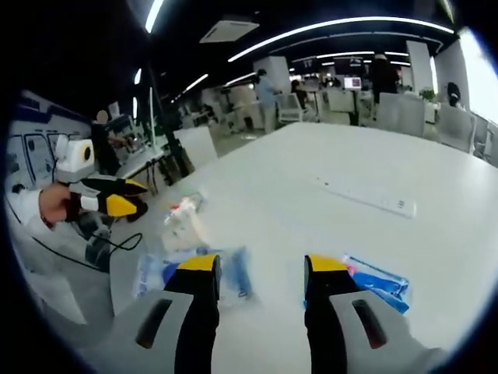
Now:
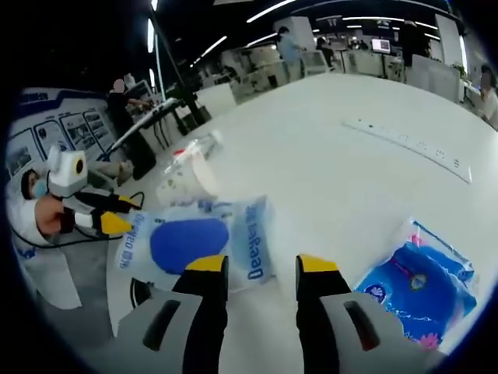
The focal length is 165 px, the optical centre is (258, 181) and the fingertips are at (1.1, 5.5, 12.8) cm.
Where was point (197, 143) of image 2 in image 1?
[189, 201]
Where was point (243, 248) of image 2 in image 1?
[233, 279]
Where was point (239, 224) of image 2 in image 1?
[228, 264]
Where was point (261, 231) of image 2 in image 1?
[243, 268]
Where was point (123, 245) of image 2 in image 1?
[139, 279]
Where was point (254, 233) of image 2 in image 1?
[239, 270]
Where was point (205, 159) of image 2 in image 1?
[196, 213]
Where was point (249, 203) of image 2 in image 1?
[233, 250]
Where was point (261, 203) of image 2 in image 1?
[242, 251]
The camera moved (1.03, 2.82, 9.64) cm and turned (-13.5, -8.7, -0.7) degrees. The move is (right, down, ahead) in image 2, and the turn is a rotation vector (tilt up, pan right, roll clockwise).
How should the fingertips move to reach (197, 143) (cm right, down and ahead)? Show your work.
In image 1: (189, 201)
Lens distortion: too large to triangulate
Estimated depth: about 30.8 cm
Right of the camera: about -12.2 cm
Down from the camera: about -7.6 cm
From the fingertips = (right, down, depth) - fingertips = (-12.2, -7.6, 30.8) - (1.1, 5.5, 12.8) = (-13.3, -13.1, 18.0) cm
Between the fingers? no
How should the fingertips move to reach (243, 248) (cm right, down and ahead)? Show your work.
In image 1: (233, 279)
Lens distortion: too large to triangulate
Estimated depth: about 14.9 cm
Right of the camera: about -1.4 cm
Down from the camera: about 6.4 cm
From the fingertips = (right, down, depth) - fingertips = (-1.4, 6.4, 14.9) - (1.1, 5.5, 12.8) = (-2.5, 0.9, 2.1) cm
Between the fingers? no
